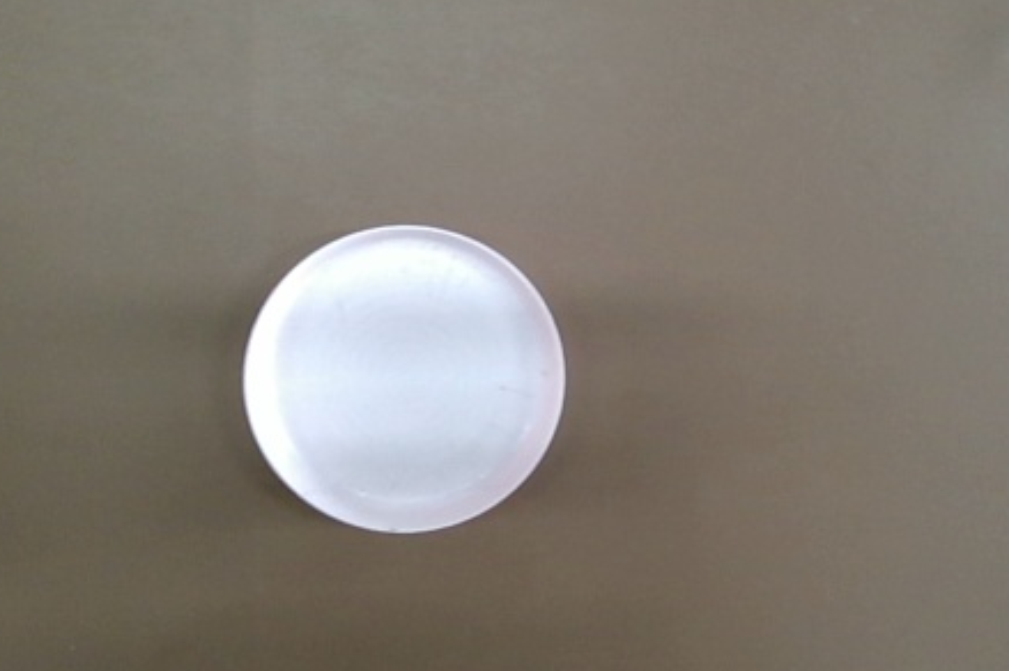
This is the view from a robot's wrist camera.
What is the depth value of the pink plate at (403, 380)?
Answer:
536 mm
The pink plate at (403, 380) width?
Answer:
187 mm
